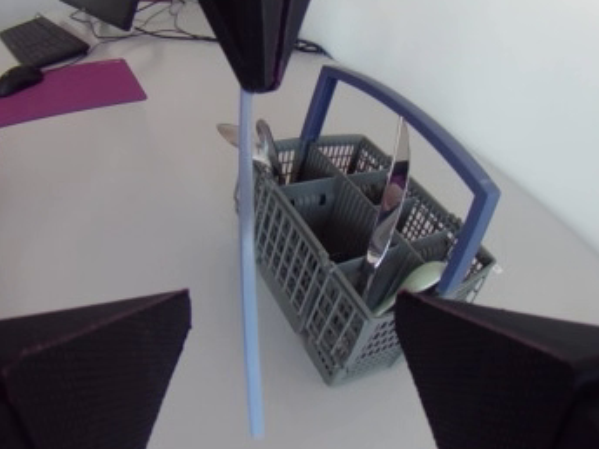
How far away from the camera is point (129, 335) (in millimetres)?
76

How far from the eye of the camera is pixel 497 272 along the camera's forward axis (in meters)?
0.491

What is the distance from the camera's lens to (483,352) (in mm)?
70

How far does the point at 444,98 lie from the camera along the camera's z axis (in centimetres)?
80.0

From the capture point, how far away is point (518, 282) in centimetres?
48.4

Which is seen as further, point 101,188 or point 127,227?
point 101,188

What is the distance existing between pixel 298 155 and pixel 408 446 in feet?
1.000

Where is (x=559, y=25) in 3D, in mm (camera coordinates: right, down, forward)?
(474, -350, 534)

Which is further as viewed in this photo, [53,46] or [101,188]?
[53,46]

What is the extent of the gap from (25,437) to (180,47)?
1.039 meters

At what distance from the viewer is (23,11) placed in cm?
176.0

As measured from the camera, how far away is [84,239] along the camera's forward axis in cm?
40.2

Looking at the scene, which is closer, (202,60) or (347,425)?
(347,425)

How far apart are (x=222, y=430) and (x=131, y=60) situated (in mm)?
835

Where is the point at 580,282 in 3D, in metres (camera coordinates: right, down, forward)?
(0.442, 0.100, 0.506)

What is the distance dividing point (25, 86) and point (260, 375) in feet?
2.369

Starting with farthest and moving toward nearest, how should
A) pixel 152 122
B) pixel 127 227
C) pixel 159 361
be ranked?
pixel 152 122, pixel 127 227, pixel 159 361

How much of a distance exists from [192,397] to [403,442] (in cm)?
18.5

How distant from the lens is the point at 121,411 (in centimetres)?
7.1

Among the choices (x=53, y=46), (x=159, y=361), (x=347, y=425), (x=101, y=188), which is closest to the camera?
(x=159, y=361)

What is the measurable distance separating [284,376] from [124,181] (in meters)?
0.330

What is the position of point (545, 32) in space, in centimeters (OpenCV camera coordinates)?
(45.6, -34.5, 56.2)

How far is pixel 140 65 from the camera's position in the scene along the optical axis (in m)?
0.794
